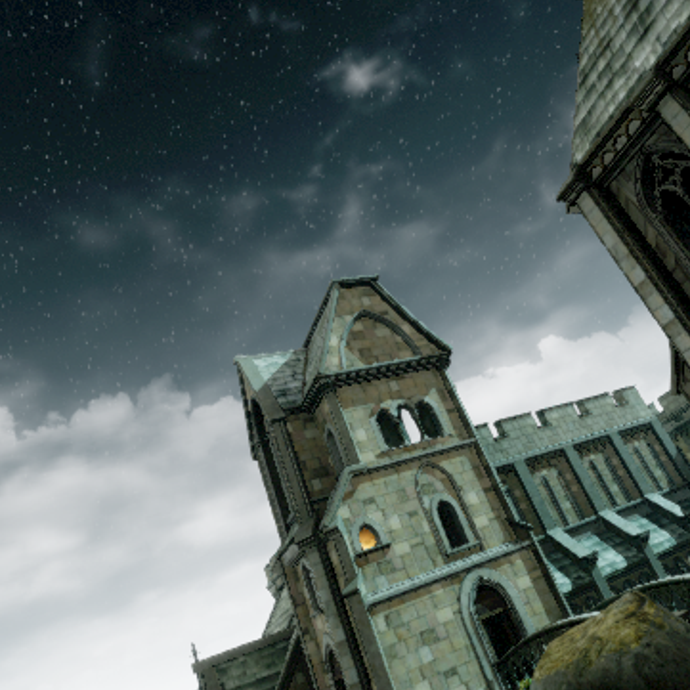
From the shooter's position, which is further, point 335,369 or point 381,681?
point 335,369

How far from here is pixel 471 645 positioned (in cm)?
2152

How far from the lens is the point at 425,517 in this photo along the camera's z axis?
23800mm

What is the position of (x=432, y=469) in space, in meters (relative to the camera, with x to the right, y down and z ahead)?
(3.61, 5.05, 25.11)

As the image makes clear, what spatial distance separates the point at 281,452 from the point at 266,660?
37.9ft

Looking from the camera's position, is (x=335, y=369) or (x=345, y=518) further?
(x=335, y=369)

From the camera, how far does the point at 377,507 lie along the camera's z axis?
23441mm

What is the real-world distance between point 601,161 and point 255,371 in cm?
1791

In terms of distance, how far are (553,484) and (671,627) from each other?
22.1 m

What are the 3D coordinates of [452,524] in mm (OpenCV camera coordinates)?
(5290, 8802, 30316)

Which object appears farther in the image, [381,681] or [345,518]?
[345,518]

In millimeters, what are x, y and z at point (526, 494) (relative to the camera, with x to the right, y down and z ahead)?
(8450, 6891, 28499)

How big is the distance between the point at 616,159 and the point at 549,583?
1580cm

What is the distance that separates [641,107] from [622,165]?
194 cm

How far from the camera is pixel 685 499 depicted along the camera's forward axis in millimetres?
30923

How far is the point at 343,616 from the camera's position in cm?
2292

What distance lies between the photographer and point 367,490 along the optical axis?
23708 mm

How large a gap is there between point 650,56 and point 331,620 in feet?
68.6

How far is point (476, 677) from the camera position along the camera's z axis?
21.0 metres

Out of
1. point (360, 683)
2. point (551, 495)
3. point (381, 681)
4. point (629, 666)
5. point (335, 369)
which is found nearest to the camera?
point (629, 666)

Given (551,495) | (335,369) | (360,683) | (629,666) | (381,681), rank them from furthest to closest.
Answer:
1. (551,495)
2. (335,369)
3. (360,683)
4. (381,681)
5. (629,666)

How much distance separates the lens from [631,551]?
2722 centimetres

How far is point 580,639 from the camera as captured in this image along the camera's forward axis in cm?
893
